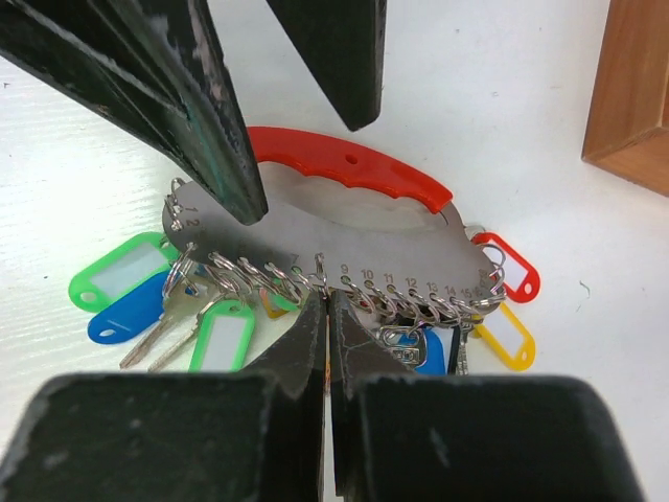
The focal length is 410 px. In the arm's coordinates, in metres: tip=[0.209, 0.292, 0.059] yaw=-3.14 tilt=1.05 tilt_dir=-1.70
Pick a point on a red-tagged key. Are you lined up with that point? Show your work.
Red-tagged key: at (521, 276)
Going straight down, the gripper lands at: (306, 302)
Offset right in the picture ≈ 0.119 m
Offset up in the picture ≈ 0.015 m
Picture right, in the arm's axes = (cos(yaw), sin(yaw)) = (cos(-3.14), sin(-3.14)) = (-1.000, -0.002)
Picture up, in the arm's axes = (-sin(yaw), cos(yaw)) = (0.002, -1.000)
Move = offset right · picture right + offset up · picture up = 0.119 · (-1.000, -0.002) + 0.015 · (0.002, -1.000) = (-0.119, -0.015) m
Goal = tip + move = (0.209, 0.292) + (-0.119, -0.015) = (0.090, 0.277) m
Length of the move = √((-0.119)² + (-0.015)²) = 0.120 m
Lined up (within 0.02 m)? 0.120 ≥ 0.02, so no
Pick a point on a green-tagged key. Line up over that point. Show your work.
Green-tagged key: at (144, 255)
Going straight down, the gripper lands at: (306, 302)
Offset right in the picture ≈ -0.075 m
Offset up in the picture ≈ 0.021 m
Picture right, in the arm's axes = (cos(yaw), sin(yaw)) = (cos(-3.14), sin(-3.14)) = (-1.000, -0.002)
Picture up, in the arm's axes = (-sin(yaw), cos(yaw)) = (0.002, -1.000)
Move = offset right · picture right + offset up · picture up = -0.075 · (-1.000, -0.002) + 0.021 · (0.002, -1.000) = (0.075, -0.021) m
Goal = tip + move = (0.209, 0.292) + (0.075, -0.021) = (0.284, 0.271) m
Length of the move = √(0.075² + (-0.021)²) = 0.078 m
Lined up before moving (within 0.02 m)? 0.078 ≥ 0.02, so no
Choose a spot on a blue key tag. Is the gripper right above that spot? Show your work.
Blue key tag: at (136, 311)
Going straight down, the gripper lands at: (306, 302)
Offset right in the picture ≈ -0.077 m
Offset up in the picture ≈ -0.004 m
Picture right, in the arm's axes = (cos(yaw), sin(yaw)) = (cos(-3.14), sin(-3.14)) = (-1.000, -0.002)
Picture up, in the arm's axes = (-sin(yaw), cos(yaw)) = (0.002, -1.000)
Move = offset right · picture right + offset up · picture up = -0.077 · (-1.000, -0.002) + (-0.004) · (0.002, -1.000) = (0.077, 0.004) m
Goal = tip + move = (0.209, 0.292) + (0.077, 0.004) = (0.286, 0.296) m
Length of the move = √(0.077² + 0.004²) = 0.077 m
Lined up (within 0.02 m)? 0.077 ≥ 0.02, so no
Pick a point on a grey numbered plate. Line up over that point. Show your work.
Grey numbered plate: at (429, 260)
Going straight down, the gripper lands at: (306, 302)
Offset right in the picture ≈ 0.047 m
Offset up in the picture ≈ 0.017 m
Picture right, in the arm's axes = (cos(yaw), sin(yaw)) = (cos(-3.14), sin(-3.14)) = (-1.000, -0.002)
Picture up, in the arm's axes = (-sin(yaw), cos(yaw)) = (0.002, -1.000)
Move = offset right · picture right + offset up · picture up = 0.047 · (-1.000, -0.002) + 0.017 · (0.002, -1.000) = (-0.047, -0.017) m
Goal = tip + move = (0.209, 0.292) + (-0.047, -0.017) = (0.162, 0.275) m
Length of the move = √((-0.047)² + (-0.017)²) = 0.050 m
Lined up before moving (within 0.02 m)? 0.050 ≥ 0.02, so no
